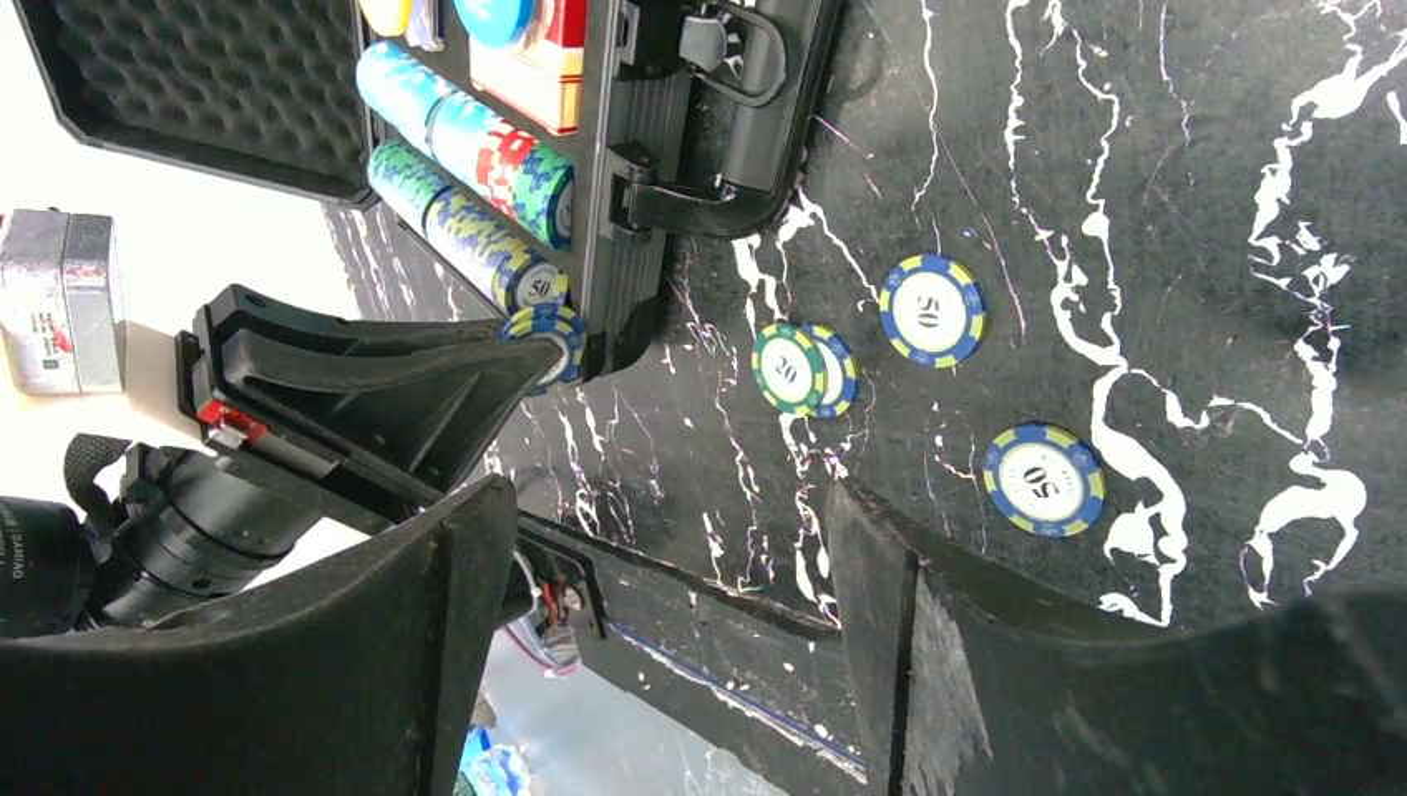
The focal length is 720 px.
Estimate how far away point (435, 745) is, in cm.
10.6
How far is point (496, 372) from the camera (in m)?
0.29
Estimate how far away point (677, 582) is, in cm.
44.3
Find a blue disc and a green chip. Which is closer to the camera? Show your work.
Blue disc: pixel (1042, 473), depth ≈ 23.7 cm
Green chip: pixel (788, 365), depth ≈ 30.2 cm
Comparison: 23.7 < 30.2
Closer to the camera: blue disc
